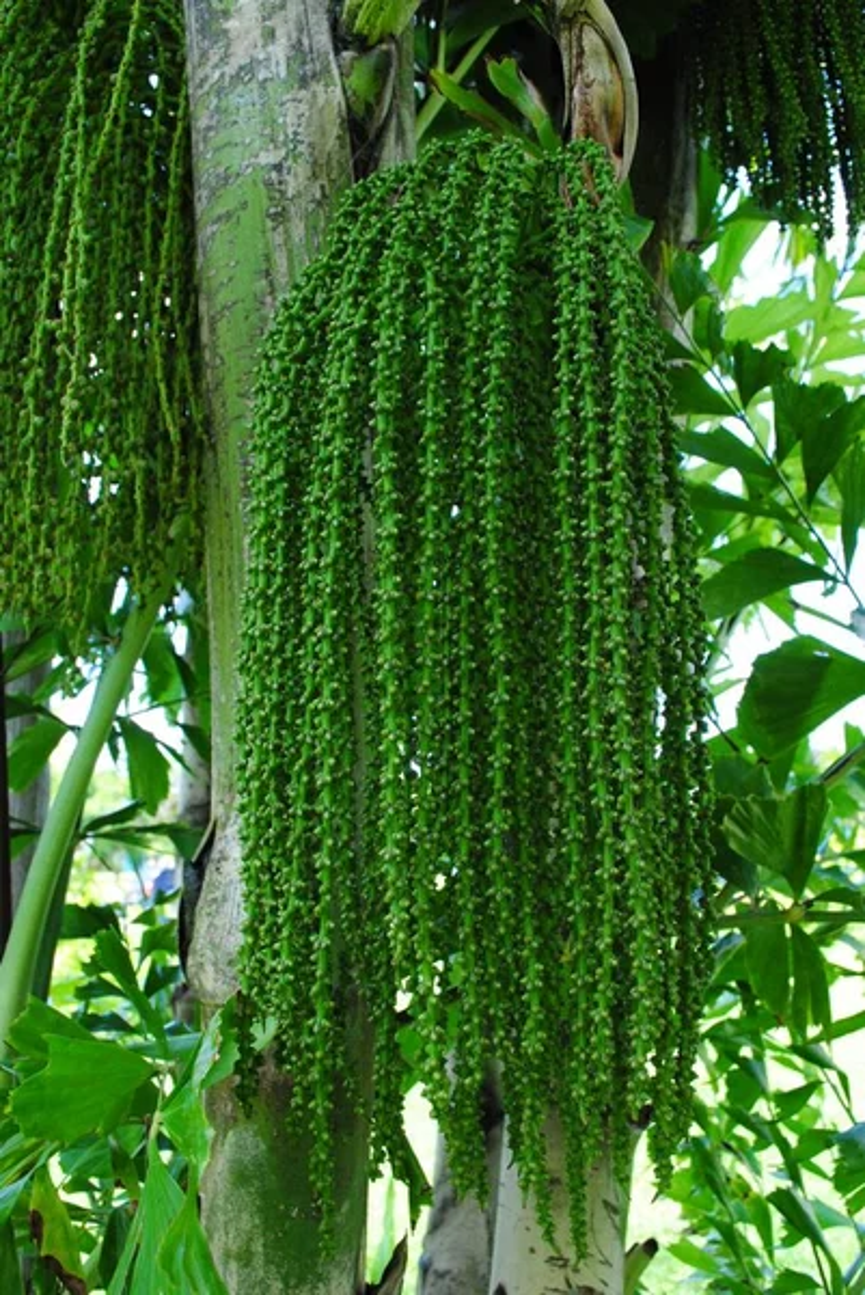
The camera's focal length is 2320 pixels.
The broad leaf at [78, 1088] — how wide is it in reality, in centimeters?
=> Just about 9.1 cm.
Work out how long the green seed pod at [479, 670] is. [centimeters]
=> 63.8 cm end to end.
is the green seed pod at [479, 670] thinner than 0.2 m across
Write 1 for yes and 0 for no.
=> 0
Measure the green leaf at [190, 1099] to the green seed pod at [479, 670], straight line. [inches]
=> About 12.7 in, straight-line.
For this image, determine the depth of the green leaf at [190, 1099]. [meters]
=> Looks like 1.443 m.
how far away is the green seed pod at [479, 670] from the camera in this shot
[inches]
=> Somewhere near 55.5 in.
